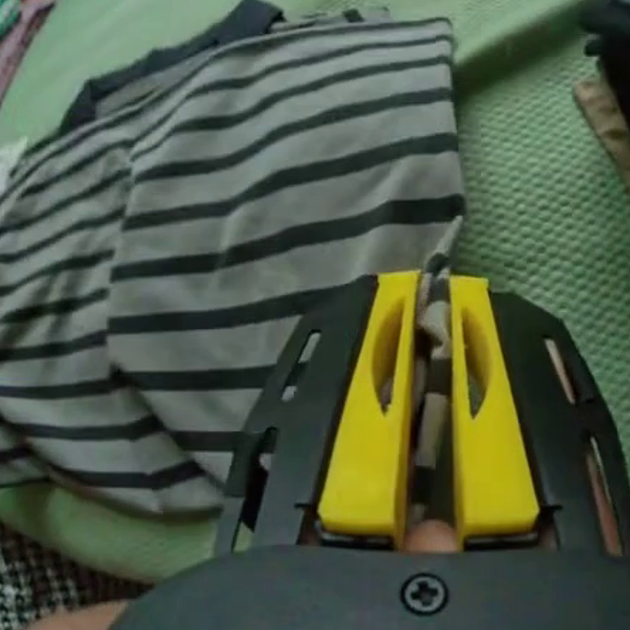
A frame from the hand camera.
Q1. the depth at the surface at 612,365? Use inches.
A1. 6.5 inches

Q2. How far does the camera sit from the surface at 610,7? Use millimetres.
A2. 118 millimetres

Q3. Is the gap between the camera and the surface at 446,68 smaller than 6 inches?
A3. No

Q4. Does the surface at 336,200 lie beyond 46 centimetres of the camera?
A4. No

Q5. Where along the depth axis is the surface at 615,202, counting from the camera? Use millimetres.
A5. 173 millimetres

